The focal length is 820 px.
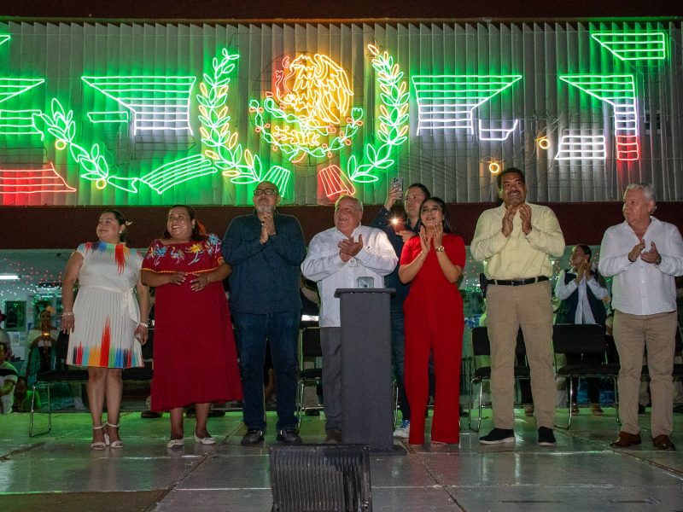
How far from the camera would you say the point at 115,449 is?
569cm

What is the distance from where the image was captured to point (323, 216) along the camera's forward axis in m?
9.71

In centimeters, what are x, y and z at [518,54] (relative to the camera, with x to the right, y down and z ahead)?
(219, -249, 1017)

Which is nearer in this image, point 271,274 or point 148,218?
point 271,274

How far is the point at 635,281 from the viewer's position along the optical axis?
562cm

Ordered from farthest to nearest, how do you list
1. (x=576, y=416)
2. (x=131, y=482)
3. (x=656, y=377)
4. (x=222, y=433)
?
(x=576, y=416) → (x=222, y=433) → (x=656, y=377) → (x=131, y=482)

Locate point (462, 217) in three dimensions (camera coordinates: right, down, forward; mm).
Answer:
(1441, -463, 9828)

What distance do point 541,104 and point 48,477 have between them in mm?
7617

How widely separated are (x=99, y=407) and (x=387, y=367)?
219cm

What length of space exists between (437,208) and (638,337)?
1.63 m

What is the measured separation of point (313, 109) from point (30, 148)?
343 cm

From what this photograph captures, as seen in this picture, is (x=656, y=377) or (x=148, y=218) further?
(x=148, y=218)

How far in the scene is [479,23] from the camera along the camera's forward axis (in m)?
10.2

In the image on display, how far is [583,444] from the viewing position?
574 cm

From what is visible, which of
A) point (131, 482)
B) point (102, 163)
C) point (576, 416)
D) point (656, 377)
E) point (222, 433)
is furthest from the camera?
point (102, 163)

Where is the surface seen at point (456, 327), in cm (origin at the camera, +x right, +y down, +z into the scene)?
(78, 49, 562)

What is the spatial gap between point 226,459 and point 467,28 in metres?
6.93

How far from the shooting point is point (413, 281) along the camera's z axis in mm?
5738

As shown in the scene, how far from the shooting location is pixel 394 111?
10008 millimetres

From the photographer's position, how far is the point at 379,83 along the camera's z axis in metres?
10.1

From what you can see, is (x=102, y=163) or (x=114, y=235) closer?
(x=114, y=235)

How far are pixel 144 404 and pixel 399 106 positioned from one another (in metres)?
4.77

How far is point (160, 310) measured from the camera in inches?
232
